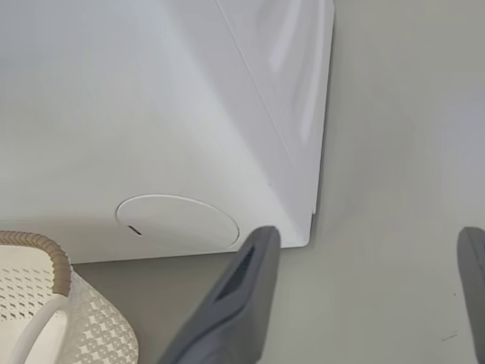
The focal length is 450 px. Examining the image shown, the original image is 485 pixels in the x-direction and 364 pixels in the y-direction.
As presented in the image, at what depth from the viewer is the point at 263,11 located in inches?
14.17

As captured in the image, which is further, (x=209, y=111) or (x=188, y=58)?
(x=209, y=111)

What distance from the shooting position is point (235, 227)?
41.9 centimetres

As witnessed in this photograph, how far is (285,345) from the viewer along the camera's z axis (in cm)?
41.0

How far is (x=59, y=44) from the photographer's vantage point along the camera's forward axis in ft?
0.897

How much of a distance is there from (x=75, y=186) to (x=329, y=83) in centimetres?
32.2

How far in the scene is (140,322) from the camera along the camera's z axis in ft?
1.591

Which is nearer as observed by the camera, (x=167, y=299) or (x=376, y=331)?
(x=376, y=331)

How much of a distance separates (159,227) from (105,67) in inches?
7.58

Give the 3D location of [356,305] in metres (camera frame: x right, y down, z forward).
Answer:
(0.103, 0.113, 0.400)

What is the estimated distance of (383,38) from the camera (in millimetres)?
582

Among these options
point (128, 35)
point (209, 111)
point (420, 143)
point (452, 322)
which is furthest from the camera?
point (420, 143)

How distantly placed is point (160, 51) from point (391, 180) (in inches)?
11.31

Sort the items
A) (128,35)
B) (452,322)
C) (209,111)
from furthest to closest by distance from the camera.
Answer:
(452,322) > (209,111) > (128,35)

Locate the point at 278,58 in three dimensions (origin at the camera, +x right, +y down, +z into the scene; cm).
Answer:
(3.1, -10.6, 38.4)

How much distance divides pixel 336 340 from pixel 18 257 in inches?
11.15

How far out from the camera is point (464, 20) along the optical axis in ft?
1.783

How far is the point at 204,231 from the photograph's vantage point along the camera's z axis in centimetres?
43.4

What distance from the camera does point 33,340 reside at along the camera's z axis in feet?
1.098

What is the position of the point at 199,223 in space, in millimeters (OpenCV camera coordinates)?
(-36, 38, 423)

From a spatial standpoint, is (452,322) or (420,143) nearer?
(452,322)

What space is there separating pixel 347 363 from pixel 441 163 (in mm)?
221

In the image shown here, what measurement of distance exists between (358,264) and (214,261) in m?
0.155
